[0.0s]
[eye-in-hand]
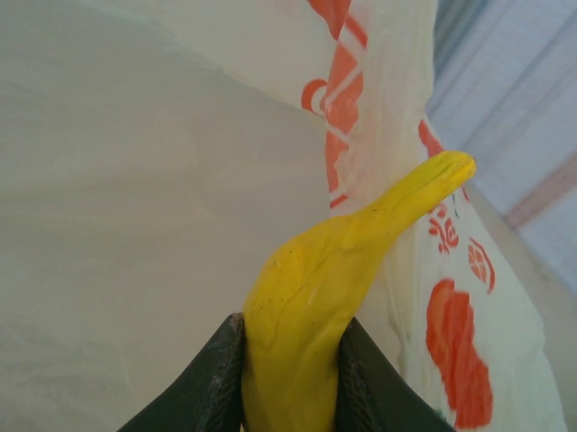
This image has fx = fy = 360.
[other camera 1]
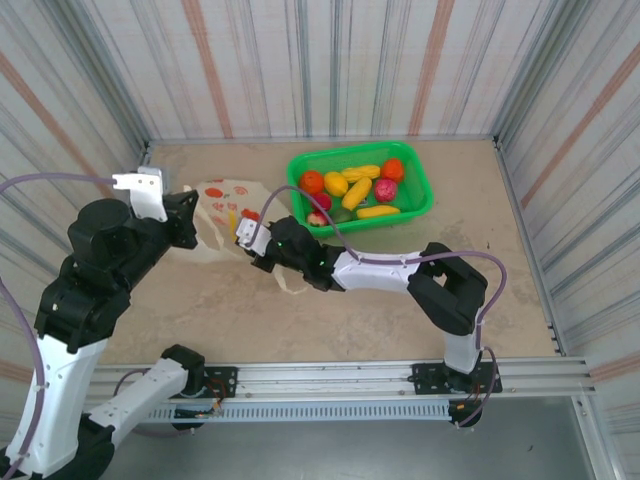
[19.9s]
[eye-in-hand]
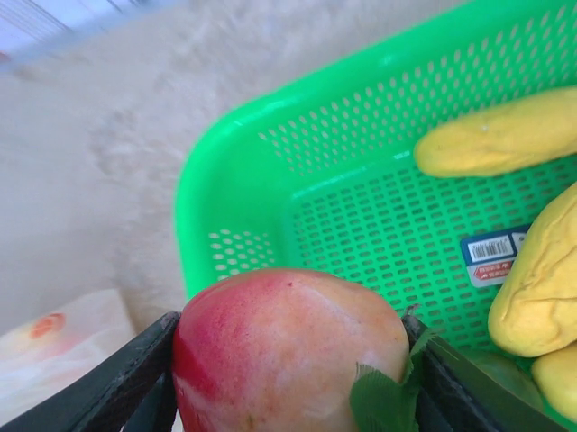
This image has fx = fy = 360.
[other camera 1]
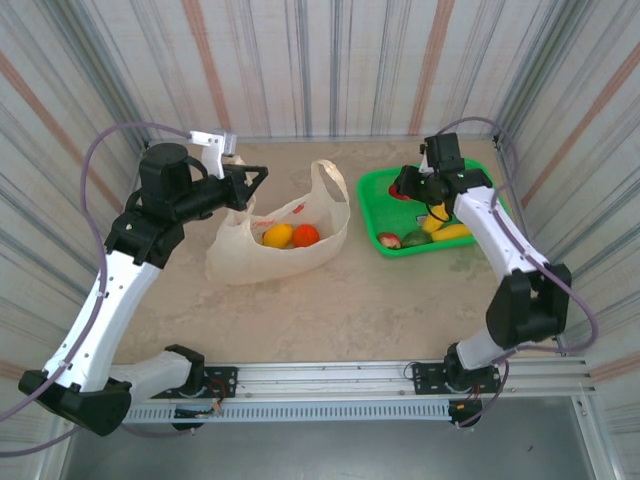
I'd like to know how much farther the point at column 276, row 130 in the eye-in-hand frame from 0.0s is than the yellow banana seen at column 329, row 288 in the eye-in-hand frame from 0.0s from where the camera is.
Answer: Around 14.9 in, I think.
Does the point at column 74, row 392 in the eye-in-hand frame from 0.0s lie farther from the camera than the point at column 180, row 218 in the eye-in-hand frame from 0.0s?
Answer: No.
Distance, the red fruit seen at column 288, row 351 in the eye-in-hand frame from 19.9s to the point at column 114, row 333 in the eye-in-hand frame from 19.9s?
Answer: Roughly 11.5 in in a straight line.
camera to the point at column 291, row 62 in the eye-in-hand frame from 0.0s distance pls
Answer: Somewhere near 20.8 in.
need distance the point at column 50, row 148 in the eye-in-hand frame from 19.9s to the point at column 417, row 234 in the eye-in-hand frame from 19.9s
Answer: I'd say 17.1 in.
